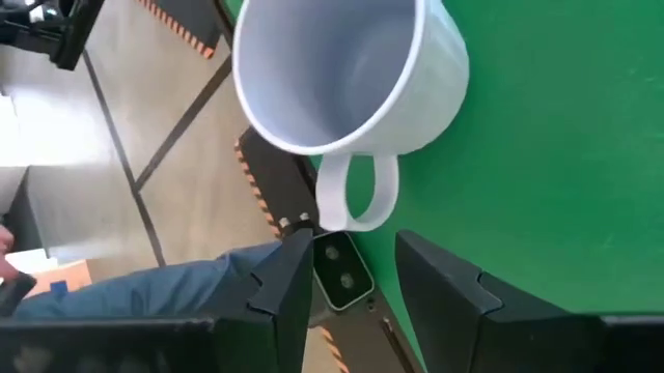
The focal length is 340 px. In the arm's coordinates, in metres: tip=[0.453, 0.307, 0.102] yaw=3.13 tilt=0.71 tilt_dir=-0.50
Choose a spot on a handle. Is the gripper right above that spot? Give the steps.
Handle: pixel (337, 221)
Spot straight below the gripper: (460, 213)
Error right in the image: about -0.029 m
Error up in the image: about 0.003 m
Image right, in the arm's axes = (cos(yaw), sin(yaw)) = (cos(3.13), sin(3.13)) = (-1.000, 0.012)
Image up, in the arm's axes = (-sin(yaw), cos(yaw)) = (-0.012, -1.000)
Move = error right * image right + error up * image up = -0.029 * (-1.000, 0.012) + 0.003 * (-0.012, -1.000) = (0.029, -0.003) m
New position = tip + move = (0.453, 0.307) + (0.029, -0.003) = (0.482, 0.304) m
Distance to move = sqrt(0.029^2 + (-0.003)^2) = 0.029 m
Lined up (within 0.02 m)? 0.029 >= 0.02, so no
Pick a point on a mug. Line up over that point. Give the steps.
Mug: pixel (351, 65)
Spot straight below the gripper: (460, 213)
Error right in the image: about -0.057 m
Error up in the image: about 0.086 m
Image right, in the arm's axes = (cos(yaw), sin(yaw)) = (cos(3.13), sin(3.13)) = (-1.000, 0.012)
Image up, in the arm's axes = (-sin(yaw), cos(yaw)) = (-0.012, -1.000)
Move = error right * image right + error up * image up = -0.057 * (-1.000, 0.012) + 0.086 * (-0.012, -1.000) = (0.056, -0.087) m
New position = tip + move = (0.453, 0.307) + (0.056, -0.087) = (0.509, 0.220) m
Distance to move = sqrt(0.056^2 + (-0.087)^2) = 0.103 m
Lined up before the move (within 0.02 m)? 0.103 >= 0.02, so no
